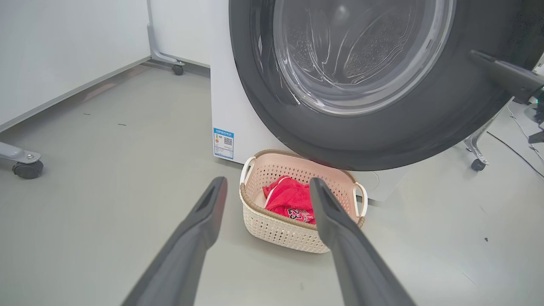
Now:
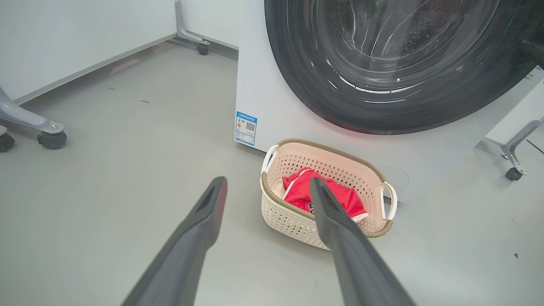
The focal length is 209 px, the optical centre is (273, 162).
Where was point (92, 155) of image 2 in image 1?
[70, 182]
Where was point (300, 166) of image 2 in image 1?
[278, 175]
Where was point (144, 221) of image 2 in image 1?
[127, 242]
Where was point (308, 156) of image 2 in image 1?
[285, 165]
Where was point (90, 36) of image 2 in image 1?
[63, 64]
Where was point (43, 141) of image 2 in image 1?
[19, 172]
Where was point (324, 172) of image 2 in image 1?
[301, 179]
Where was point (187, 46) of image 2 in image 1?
[162, 67]
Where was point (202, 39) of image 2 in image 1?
[176, 60]
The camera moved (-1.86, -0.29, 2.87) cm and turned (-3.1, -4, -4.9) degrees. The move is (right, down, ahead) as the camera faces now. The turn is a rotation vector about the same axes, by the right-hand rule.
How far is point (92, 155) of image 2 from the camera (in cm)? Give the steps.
Match in image 1: (70, 182)
Lens distortion: too large to triangulate
Estimated depth ≈ 47.5 cm
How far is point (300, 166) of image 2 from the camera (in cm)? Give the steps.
Match in image 1: (278, 175)
Lens distortion: small
Corrected for the turn = (278, 175) rotated by (3.1, 4, 4.9) degrees = (292, 165)
Shift in x = 292 - 300 = -8 px, too small to triangulate
Estimated depth ≈ 53.4 cm
